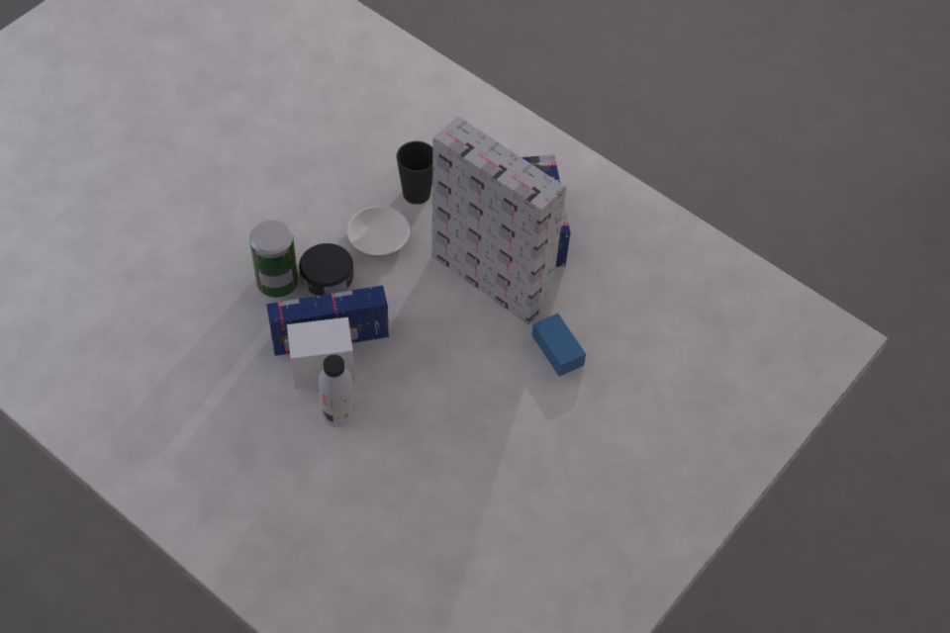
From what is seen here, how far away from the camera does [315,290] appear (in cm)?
221.1

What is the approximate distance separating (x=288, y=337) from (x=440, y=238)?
0.995 ft

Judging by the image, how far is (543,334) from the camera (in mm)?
2158

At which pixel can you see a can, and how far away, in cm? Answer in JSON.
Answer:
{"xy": [326, 269], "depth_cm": 221.2}

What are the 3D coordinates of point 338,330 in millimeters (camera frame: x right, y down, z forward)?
(-201, 21, 2085)

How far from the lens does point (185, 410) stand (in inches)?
82.71

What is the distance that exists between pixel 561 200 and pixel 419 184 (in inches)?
13.88

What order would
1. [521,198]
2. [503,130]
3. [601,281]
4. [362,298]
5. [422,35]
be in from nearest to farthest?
[521,198]
[362,298]
[601,281]
[503,130]
[422,35]

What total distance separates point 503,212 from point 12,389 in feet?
2.56

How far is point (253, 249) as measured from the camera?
6.989ft

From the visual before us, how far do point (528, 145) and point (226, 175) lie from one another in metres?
0.51

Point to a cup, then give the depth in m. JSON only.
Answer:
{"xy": [416, 171], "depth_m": 2.252}

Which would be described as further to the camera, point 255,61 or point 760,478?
point 255,61

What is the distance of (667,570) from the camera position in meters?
1.98

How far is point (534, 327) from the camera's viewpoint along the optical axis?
2.17 metres

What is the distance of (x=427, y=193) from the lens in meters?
2.32

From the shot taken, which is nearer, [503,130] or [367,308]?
[367,308]

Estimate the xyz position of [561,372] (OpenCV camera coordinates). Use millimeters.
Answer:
(132, 85, 2148)

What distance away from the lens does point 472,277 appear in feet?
7.31
